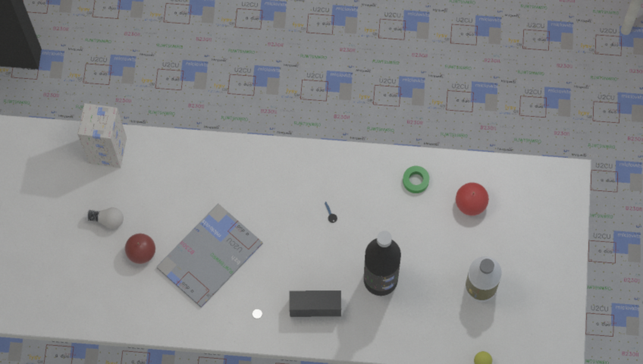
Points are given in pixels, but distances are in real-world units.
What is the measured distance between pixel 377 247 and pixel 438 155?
1.373ft

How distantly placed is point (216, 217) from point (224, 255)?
0.092 metres

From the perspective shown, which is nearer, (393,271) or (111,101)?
(393,271)

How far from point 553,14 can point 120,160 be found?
5.077 feet

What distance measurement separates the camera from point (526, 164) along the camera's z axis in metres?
3.903

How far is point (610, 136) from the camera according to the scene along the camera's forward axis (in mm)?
4766

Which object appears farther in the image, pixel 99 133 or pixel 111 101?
pixel 111 101

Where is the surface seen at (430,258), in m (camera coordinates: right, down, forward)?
(0.240, 0.170, 3.830)

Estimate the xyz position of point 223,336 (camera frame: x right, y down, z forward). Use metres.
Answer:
(-0.214, 0.336, 3.775)

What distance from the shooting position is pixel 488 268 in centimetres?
365.3

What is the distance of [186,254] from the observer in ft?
12.554

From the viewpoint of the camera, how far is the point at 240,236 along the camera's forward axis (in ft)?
12.596

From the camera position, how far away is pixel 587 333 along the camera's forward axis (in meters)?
4.581

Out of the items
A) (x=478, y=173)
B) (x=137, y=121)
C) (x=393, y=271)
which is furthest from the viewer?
(x=137, y=121)

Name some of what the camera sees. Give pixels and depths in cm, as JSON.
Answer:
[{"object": "ball", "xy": [483, 358], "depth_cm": 371.4}, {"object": "book", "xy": [209, 255], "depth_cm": 382.6}]

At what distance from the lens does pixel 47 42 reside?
15.981 feet

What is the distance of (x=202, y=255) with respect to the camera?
3.825 m

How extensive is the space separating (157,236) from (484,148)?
48.60 inches
